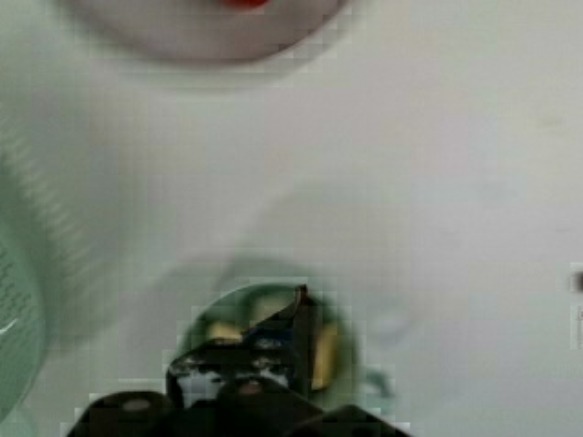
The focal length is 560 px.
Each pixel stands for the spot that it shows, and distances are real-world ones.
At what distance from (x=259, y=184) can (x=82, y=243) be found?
0.434ft

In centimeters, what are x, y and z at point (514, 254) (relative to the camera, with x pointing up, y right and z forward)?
(-2.4, 15.0, 36.7)

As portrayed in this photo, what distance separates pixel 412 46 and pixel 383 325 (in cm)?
19.5

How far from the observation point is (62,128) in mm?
412

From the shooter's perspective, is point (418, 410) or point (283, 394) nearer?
point (283, 394)

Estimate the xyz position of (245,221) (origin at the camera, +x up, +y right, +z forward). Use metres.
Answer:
(-0.002, -0.032, 0.398)

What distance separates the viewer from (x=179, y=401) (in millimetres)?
108

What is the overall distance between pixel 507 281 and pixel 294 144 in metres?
0.17

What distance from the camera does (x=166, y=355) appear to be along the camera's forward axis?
15.92 inches

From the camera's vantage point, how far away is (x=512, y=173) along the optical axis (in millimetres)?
371

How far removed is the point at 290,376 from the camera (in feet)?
0.37

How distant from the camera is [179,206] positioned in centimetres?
40.4

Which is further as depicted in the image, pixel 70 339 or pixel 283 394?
pixel 70 339

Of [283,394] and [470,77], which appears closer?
[283,394]

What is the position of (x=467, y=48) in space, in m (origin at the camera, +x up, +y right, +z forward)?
(0.118, 0.122, 0.382)

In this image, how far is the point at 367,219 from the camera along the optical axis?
383mm

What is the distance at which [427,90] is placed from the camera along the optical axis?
384 mm

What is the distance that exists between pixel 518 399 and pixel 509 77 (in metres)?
0.22

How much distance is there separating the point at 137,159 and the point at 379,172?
0.17 meters

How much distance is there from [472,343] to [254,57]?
0.813 feet

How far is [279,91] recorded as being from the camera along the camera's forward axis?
397 millimetres
